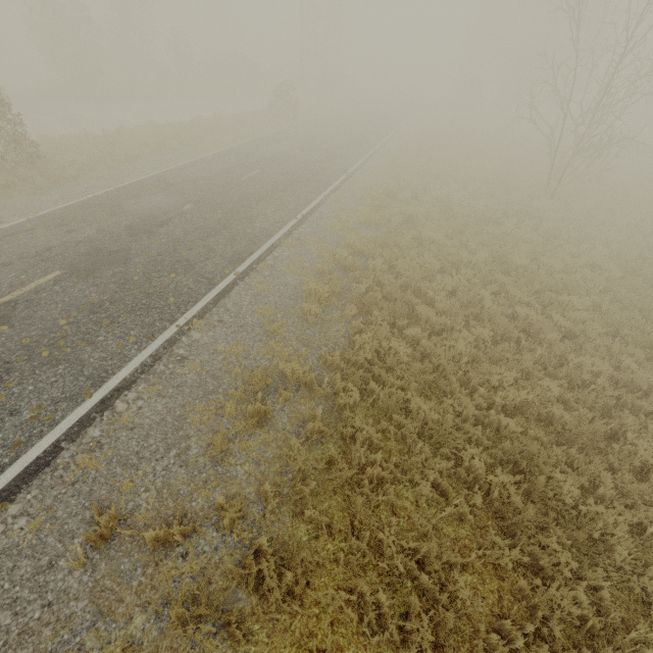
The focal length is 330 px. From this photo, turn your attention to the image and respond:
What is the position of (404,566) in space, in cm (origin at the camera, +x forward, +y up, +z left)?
(431, -317, -103)

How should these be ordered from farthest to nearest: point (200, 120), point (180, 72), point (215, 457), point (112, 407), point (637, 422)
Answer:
1. point (180, 72)
2. point (200, 120)
3. point (637, 422)
4. point (112, 407)
5. point (215, 457)

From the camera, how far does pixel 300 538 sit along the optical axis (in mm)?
4582

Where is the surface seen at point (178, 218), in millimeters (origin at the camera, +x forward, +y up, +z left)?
(10820, 3567, 4920)

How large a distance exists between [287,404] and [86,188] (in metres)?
12.9

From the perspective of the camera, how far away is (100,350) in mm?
6355

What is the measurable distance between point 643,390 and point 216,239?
38.1 feet

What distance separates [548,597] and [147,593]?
483 centimetres

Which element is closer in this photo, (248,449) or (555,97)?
(248,449)

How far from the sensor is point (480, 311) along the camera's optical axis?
871 centimetres

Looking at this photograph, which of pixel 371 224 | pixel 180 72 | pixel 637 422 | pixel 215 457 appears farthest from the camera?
pixel 180 72

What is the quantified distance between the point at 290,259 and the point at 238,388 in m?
4.91

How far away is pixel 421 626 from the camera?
386 centimetres

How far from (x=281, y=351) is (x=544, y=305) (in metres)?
8.04

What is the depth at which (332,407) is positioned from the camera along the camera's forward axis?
6203mm

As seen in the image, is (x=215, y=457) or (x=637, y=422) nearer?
(x=215, y=457)

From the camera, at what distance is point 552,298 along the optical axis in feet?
30.9

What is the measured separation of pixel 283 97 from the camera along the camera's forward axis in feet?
85.1

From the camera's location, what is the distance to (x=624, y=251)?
1168 centimetres

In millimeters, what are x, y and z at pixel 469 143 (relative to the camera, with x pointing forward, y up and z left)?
(25000, 14023, -10977)

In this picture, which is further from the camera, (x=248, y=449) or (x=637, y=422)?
(x=637, y=422)

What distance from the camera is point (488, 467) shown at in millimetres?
5660
